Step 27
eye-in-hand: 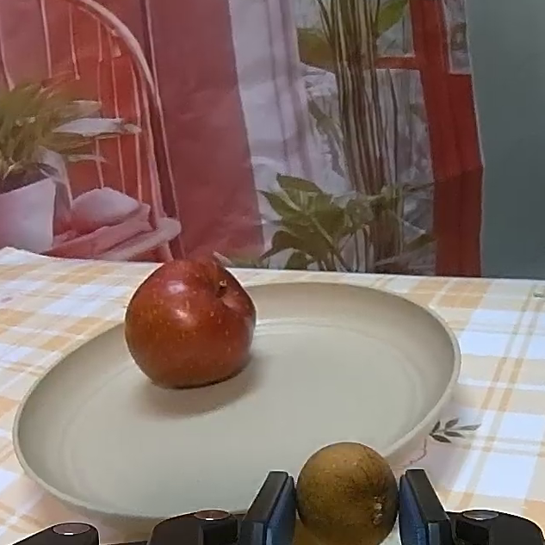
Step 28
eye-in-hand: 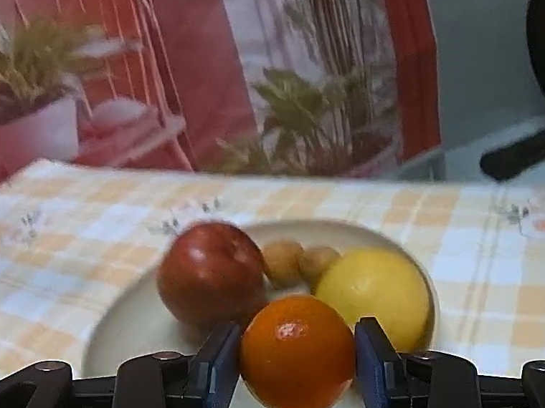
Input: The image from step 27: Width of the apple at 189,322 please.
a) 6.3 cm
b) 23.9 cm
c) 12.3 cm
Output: a) 6.3 cm
